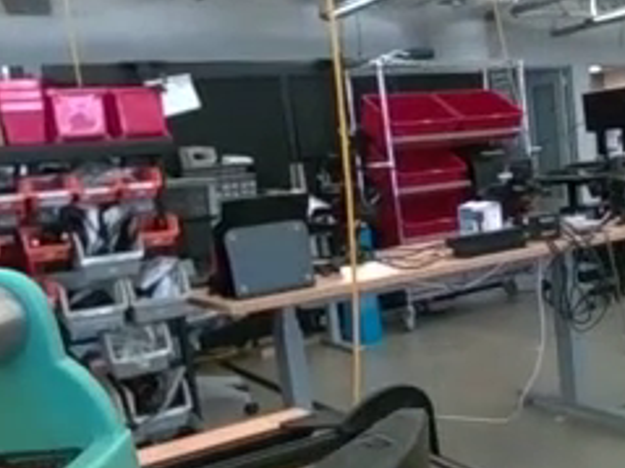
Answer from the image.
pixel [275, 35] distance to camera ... 528 centimetres
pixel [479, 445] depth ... 305 centimetres
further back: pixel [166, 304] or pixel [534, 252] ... pixel [534, 252]
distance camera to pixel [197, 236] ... 250 centimetres
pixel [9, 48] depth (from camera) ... 497 centimetres
